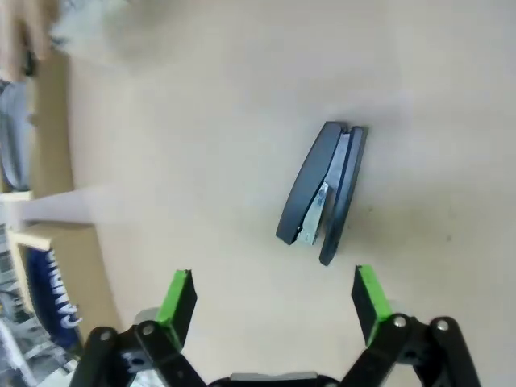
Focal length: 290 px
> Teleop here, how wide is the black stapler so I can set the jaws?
4.8 centimetres
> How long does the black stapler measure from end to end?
10.9 centimetres
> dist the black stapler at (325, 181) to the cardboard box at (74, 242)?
36.8 centimetres
